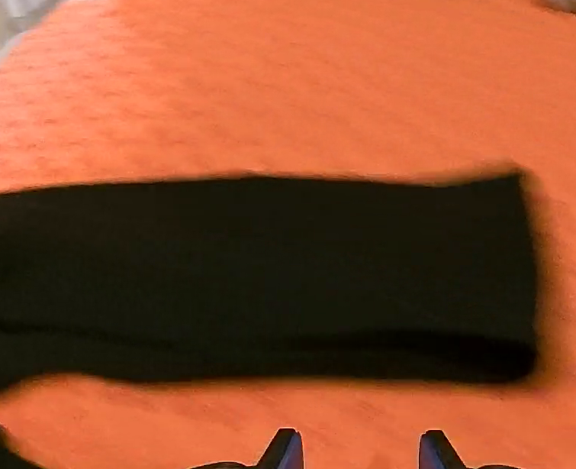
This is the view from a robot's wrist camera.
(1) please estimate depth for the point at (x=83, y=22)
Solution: 22.8 inches
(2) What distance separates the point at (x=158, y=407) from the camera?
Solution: 10.3 inches
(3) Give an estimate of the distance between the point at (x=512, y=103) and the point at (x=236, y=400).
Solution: 10.4 inches
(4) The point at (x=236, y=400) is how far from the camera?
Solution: 10.1 inches
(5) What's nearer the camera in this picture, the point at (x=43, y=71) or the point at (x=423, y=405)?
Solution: the point at (x=423, y=405)
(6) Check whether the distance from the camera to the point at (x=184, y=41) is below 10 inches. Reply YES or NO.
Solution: NO
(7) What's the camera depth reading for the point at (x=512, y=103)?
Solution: 14.2 inches
